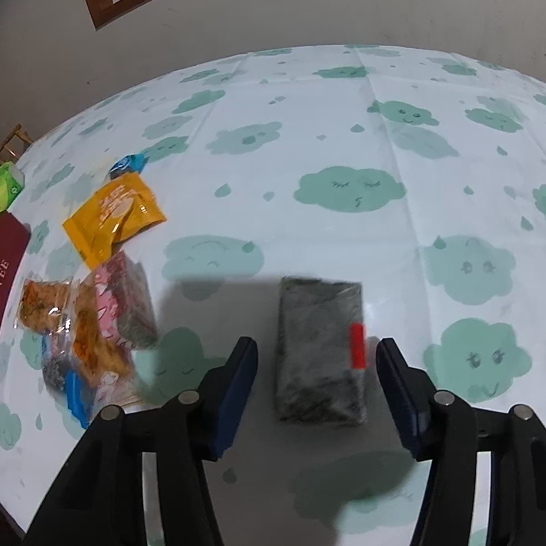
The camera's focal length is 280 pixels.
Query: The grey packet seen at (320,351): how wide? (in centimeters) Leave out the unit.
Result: 3.5
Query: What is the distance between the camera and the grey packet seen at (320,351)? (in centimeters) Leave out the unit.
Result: 10.5
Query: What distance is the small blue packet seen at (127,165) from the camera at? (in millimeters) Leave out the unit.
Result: 197
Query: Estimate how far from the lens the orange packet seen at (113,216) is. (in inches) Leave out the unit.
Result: 6.2
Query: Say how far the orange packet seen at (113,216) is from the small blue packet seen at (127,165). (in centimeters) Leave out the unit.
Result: 7.3
